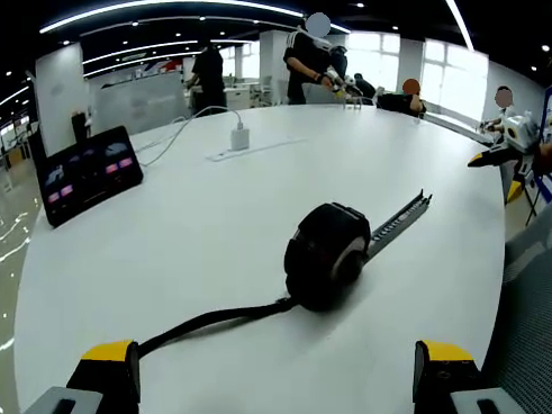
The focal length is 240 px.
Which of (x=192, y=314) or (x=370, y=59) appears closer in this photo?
(x=192, y=314)

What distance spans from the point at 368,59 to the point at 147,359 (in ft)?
22.103

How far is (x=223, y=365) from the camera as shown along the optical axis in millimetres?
156

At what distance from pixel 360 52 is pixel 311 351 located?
6822 millimetres

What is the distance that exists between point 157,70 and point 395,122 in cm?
628.7

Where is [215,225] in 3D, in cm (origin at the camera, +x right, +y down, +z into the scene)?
(-8.4, 2.4, 31.9)

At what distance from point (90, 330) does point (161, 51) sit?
6812 mm

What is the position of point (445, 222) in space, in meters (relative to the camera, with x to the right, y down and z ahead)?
(0.298, 0.018, 0.342)

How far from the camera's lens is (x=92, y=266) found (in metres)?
0.243

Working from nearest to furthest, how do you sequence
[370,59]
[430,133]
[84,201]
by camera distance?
[84,201] < [430,133] < [370,59]

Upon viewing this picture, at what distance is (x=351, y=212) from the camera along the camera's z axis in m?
0.194

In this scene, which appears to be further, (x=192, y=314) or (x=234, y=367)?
(x=192, y=314)

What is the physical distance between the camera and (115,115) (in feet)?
2.786

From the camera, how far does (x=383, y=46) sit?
177.70 inches

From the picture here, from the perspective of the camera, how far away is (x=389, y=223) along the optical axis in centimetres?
31.3

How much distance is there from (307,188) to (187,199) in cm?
20.8

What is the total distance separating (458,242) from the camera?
0.972 ft

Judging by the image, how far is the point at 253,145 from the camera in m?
0.633

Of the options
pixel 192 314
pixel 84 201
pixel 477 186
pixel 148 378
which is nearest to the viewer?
pixel 148 378

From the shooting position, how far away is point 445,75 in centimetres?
376.3

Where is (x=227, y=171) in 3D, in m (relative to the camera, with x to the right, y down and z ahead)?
(-0.099, -0.074, 0.479)

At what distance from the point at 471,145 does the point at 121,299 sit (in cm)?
172.2
